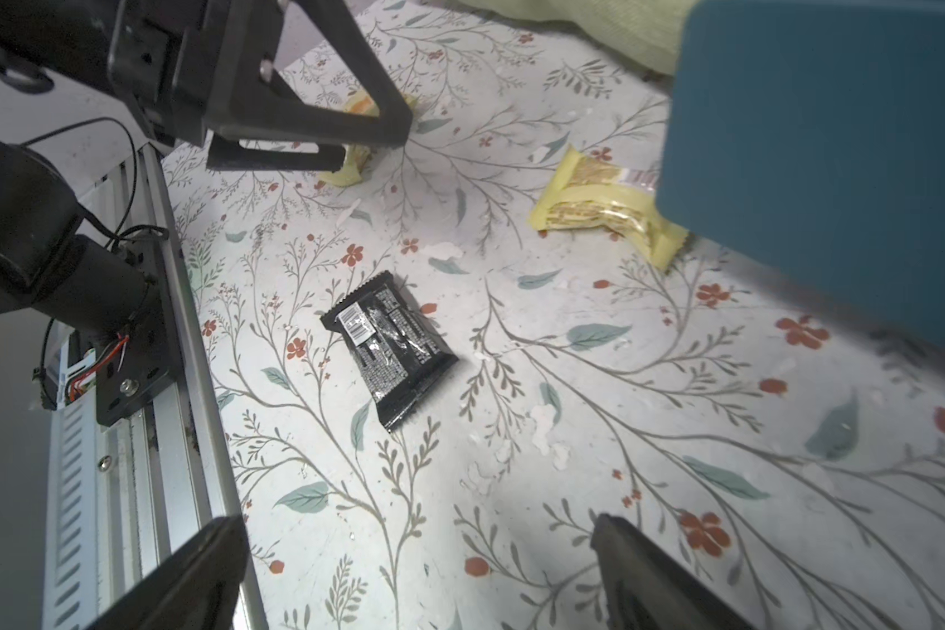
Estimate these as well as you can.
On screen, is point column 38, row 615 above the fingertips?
No.
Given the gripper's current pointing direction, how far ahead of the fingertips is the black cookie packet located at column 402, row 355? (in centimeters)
About 12.4 cm.
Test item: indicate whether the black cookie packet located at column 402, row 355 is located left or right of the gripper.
Left.
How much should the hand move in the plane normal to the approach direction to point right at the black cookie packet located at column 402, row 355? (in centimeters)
Left 1.1 cm, down 2.2 cm.
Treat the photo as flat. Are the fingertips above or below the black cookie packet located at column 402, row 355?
Below.
